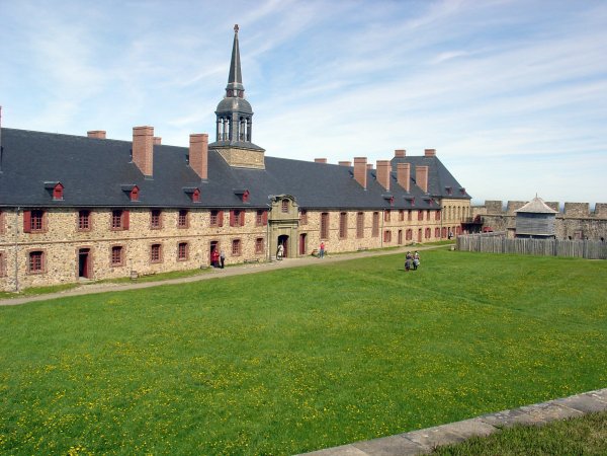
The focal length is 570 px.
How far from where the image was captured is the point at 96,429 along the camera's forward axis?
13.9 metres

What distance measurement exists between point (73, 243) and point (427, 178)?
5078cm

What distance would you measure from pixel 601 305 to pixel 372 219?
32582mm

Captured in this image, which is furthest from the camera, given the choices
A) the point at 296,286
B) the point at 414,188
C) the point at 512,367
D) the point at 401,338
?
the point at 414,188

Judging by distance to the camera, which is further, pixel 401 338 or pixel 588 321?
pixel 588 321

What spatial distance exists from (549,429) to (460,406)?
203 inches

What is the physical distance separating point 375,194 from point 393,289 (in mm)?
31049

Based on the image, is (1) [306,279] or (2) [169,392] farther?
(1) [306,279]

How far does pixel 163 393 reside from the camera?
16.2m

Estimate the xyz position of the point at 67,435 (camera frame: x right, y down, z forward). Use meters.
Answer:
(-5.58, 4.89, 13.52)

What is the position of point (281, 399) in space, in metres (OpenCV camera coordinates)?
(-0.61, 4.78, 15.94)

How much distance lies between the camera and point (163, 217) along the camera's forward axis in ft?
134

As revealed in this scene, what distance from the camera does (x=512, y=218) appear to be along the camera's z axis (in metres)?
73.2

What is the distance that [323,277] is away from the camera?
3816 centimetres

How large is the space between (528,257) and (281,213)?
2174cm

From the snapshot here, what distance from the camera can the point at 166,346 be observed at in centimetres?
2114

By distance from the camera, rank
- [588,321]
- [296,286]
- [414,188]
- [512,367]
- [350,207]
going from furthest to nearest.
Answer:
[414,188]
[350,207]
[296,286]
[588,321]
[512,367]

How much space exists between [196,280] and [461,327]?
18736 mm

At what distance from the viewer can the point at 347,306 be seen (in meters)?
29.1

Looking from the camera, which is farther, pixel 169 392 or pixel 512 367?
pixel 512 367

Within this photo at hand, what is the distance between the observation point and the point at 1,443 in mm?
12977

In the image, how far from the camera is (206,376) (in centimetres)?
1784

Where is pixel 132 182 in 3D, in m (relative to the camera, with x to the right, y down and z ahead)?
(-12.17, -3.19, 40.59)
